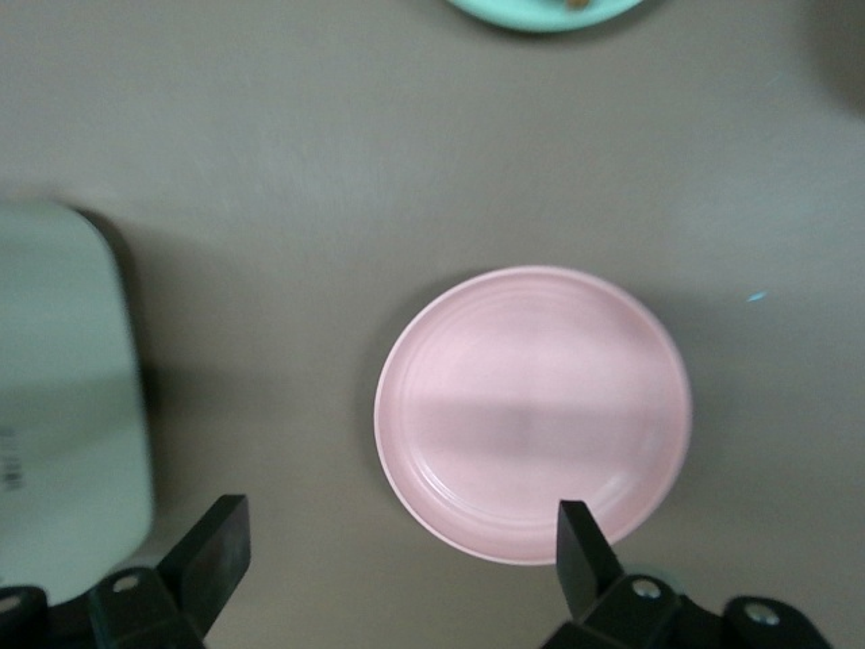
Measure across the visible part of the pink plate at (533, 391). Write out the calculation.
Real size ≈ 20.5 cm
Edges: (383, 463), (682, 363)
Apparent size = √((682 - 383)² + (463 - 363)²) = 315 px
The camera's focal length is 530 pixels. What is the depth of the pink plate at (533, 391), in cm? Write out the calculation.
Depth = focal length · real size / apparent size = 530 · 20.5 / 315 = 34.5 cm
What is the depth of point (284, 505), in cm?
37.3
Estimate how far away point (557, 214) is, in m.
0.33
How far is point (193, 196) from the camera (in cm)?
33.8
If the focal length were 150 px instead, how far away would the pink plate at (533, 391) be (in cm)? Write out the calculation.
Depth = focal length · real size / apparent size = 150 · 20.5 / 315 = 9.8 cm
